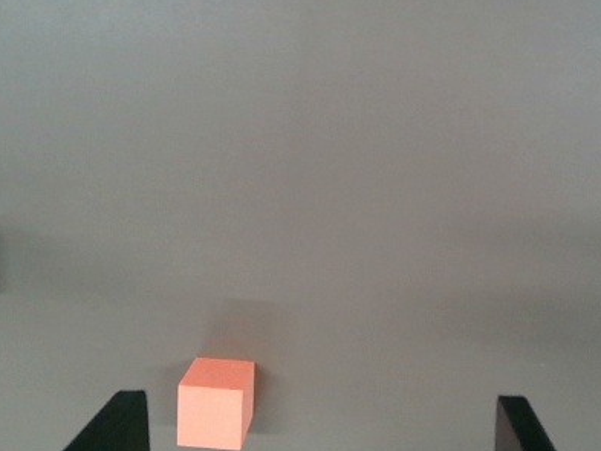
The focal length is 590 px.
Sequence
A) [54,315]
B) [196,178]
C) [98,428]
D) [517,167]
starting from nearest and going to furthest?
1. [98,428]
2. [517,167]
3. [196,178]
4. [54,315]

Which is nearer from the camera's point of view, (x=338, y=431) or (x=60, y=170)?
(x=60, y=170)

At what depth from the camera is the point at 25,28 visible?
55.9 centimetres

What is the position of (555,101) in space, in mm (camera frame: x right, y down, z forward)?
(237, -115, 522)

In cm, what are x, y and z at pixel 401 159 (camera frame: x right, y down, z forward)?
(9.6, -6.2, 55.1)

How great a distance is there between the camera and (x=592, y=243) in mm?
551

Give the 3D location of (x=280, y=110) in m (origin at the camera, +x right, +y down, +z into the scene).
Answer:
(-0.018, -0.107, 0.552)

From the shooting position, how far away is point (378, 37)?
52.6cm

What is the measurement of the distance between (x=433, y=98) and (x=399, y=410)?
1.051 ft

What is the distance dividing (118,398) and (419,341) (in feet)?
1.516

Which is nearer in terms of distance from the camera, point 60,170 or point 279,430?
point 60,170

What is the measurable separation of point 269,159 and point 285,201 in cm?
4.2

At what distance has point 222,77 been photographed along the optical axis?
550 millimetres

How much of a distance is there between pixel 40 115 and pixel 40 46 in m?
0.063

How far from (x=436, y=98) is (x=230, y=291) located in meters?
0.275

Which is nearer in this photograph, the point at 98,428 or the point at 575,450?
the point at 98,428

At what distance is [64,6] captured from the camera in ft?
1.804

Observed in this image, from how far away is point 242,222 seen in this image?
0.583 meters

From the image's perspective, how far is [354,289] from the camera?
1.931ft

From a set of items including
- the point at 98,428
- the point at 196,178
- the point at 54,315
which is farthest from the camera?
the point at 54,315

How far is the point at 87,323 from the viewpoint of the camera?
628 mm

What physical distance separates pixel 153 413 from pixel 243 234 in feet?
0.719

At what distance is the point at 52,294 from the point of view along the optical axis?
624mm
